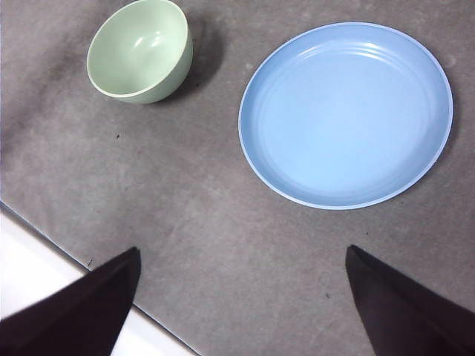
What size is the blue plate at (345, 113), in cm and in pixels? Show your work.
Actual span ≈ 20.0 cm
Opposite edges: (239, 116), (451, 116)
Span in pixels = 451 - 239 = 212 px
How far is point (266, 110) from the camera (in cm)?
37.4
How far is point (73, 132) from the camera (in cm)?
45.9
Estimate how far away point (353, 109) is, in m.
0.347
